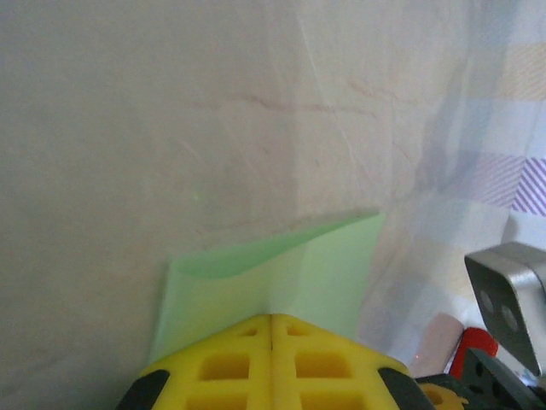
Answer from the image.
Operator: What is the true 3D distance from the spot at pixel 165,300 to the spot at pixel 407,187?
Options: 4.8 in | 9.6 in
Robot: 4.8 in
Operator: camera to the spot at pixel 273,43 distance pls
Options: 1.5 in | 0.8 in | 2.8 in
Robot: 2.8 in
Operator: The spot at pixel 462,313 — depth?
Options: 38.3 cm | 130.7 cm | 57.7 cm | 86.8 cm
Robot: 38.3 cm
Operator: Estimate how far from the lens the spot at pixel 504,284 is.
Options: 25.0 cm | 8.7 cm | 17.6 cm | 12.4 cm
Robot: 12.4 cm
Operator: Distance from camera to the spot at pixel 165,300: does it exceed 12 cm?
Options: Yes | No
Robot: No
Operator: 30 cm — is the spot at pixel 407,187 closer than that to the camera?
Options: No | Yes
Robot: Yes
